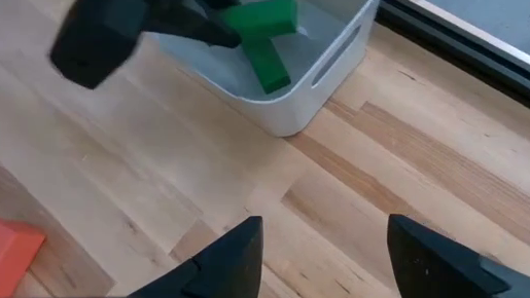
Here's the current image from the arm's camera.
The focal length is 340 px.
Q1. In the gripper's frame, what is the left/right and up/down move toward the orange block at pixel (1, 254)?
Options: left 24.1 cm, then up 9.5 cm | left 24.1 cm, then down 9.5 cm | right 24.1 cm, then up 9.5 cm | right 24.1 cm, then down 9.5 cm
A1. left 24.1 cm, then down 9.5 cm

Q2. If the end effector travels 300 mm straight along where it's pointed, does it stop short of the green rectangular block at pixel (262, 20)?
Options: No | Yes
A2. No

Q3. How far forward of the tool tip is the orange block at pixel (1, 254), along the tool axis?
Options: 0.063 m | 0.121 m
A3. 0.121 m

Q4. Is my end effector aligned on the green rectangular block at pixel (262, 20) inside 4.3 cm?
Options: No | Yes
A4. No

